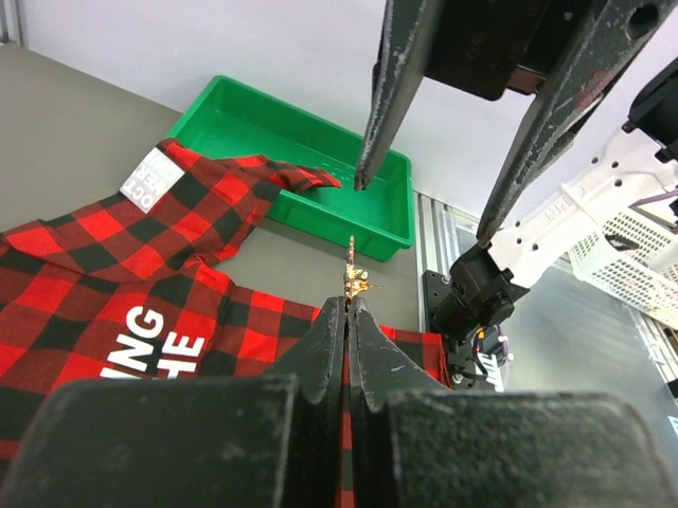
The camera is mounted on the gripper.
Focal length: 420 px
(1) From where this photo was taken, how far away is the brooch at (352,277)?
Solution: The camera sees the brooch at (352,277) at a depth of 0.149 m.
(2) From where this photo was taken, how far away is the spot at (474,269)?
Solution: The camera sees the spot at (474,269) at a depth of 0.508 m.
(3) From where this photo was taken, how far away is the spot at (491,292)?
Solution: The camera sees the spot at (491,292) at a depth of 0.488 m.
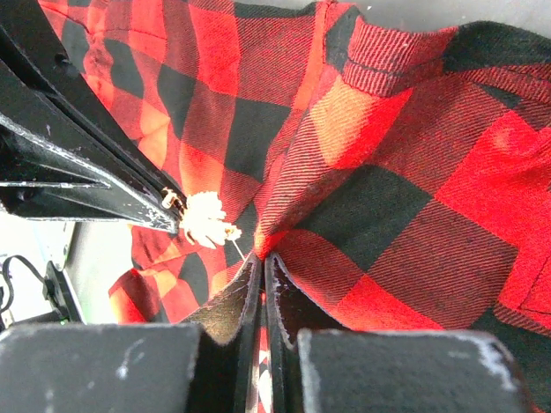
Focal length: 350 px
(4) From where this photo was taken, how far away is the shirt at (414,173)?
Solution: The camera sees the shirt at (414,173) at a depth of 0.126 m.
(5) From where this photo was taken, how far away is the spot at (258,294)?
Solution: The camera sees the spot at (258,294) at a depth of 0.099 m.
(6) From where this photo was taken, how far away is the spot at (514,247)?
Solution: The camera sees the spot at (514,247) at a depth of 0.110 m.
